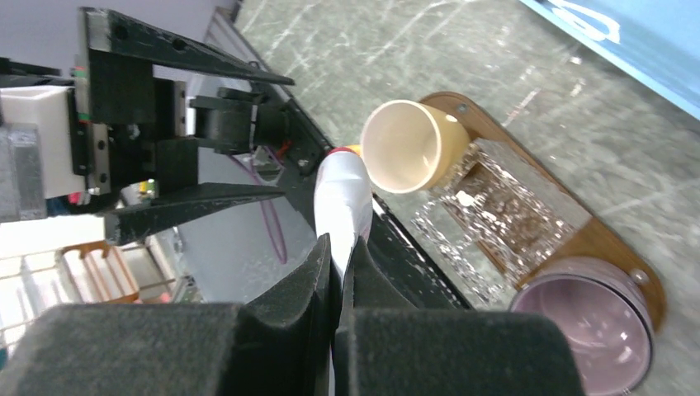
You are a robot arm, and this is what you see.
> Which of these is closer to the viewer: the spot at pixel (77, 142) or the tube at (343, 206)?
the tube at (343, 206)
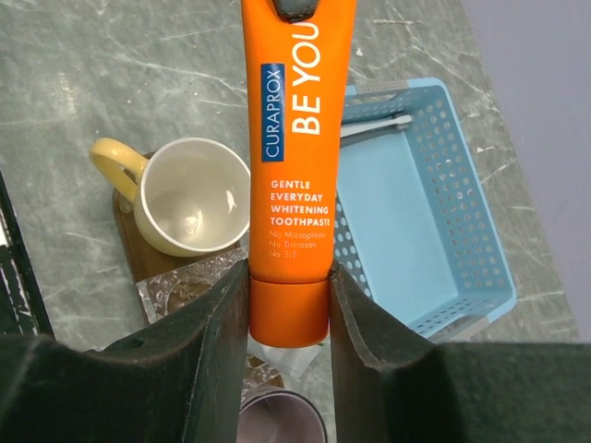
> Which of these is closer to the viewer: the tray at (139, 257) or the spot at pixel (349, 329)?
the spot at pixel (349, 329)
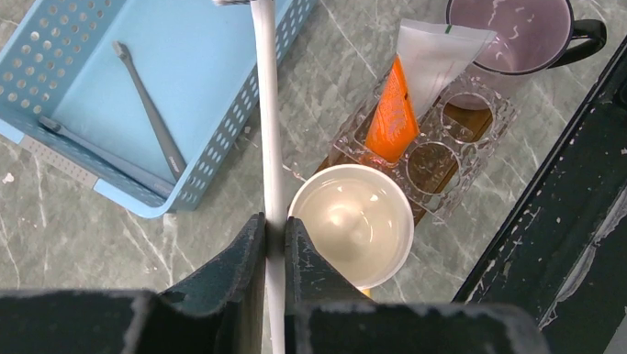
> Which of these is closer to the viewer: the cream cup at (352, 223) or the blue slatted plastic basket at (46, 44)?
the cream cup
